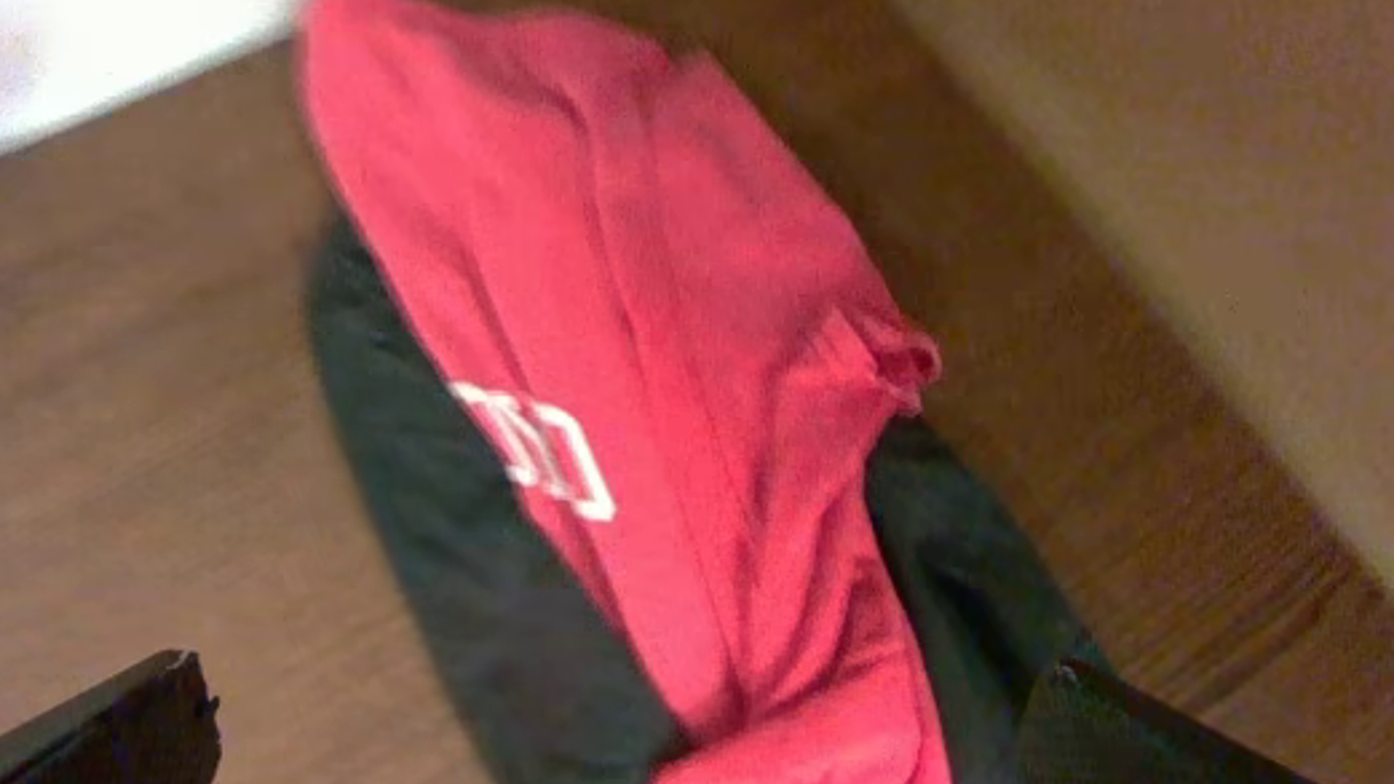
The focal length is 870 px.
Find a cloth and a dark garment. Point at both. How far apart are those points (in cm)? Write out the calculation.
Cloth: pixel (675, 349), depth ≈ 30.2 cm
Dark garment: pixel (576, 731), depth ≈ 27.3 cm
Difference across the image ≈ 12.6 cm
Depth difference = 30.2 - 27.3 = 2.9 cm
Total distance = √(difference across the image² + depth difference²) = √(12.6² + 2.9²) = 12.9 cm
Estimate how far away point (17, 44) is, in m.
0.309
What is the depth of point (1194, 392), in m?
0.338
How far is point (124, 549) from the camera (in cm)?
29.0
